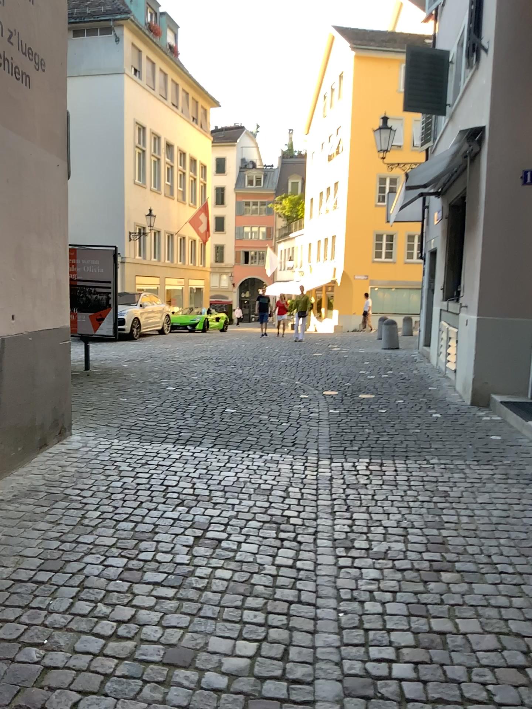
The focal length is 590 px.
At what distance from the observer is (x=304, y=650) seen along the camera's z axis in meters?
2.16

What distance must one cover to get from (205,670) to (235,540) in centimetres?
105

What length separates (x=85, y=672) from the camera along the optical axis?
196cm

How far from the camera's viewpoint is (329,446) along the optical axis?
4.95 m

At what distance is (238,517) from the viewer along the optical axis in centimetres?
336

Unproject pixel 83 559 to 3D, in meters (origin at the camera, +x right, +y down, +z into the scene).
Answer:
(-0.84, 0.99, 2.73)

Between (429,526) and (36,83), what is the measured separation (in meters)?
3.79

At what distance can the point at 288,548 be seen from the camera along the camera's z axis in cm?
301

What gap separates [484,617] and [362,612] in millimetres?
485

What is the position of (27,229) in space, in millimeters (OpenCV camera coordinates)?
(-1585, -781, 3939)

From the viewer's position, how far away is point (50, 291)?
423 centimetres

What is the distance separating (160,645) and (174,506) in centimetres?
133

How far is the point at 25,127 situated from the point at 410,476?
11.5 feet

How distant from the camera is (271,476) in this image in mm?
4141

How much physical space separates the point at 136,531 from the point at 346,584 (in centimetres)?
112

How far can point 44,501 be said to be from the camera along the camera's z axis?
3414 mm

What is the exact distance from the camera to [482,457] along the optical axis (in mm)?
4621

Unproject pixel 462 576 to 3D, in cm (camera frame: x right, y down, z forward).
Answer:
(91, 106, 272)
